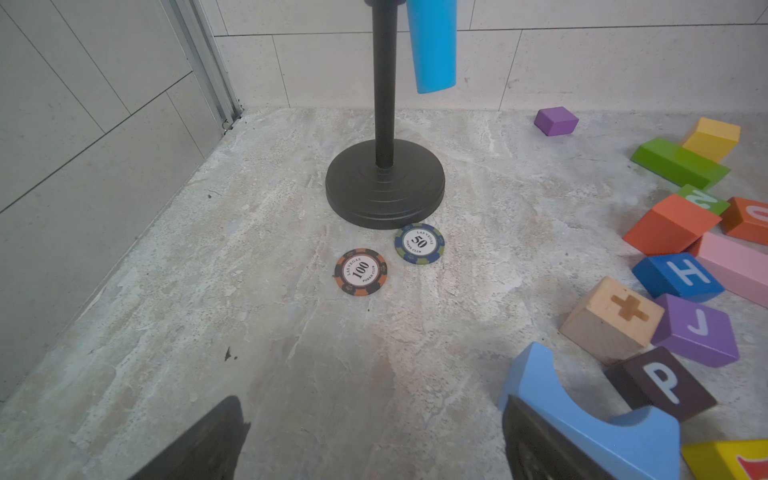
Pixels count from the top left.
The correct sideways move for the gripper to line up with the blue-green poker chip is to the right.
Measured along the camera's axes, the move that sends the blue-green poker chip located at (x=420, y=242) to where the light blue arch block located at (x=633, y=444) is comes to 6.8 cm right, 7.9 cm down and 10.4 cm back.
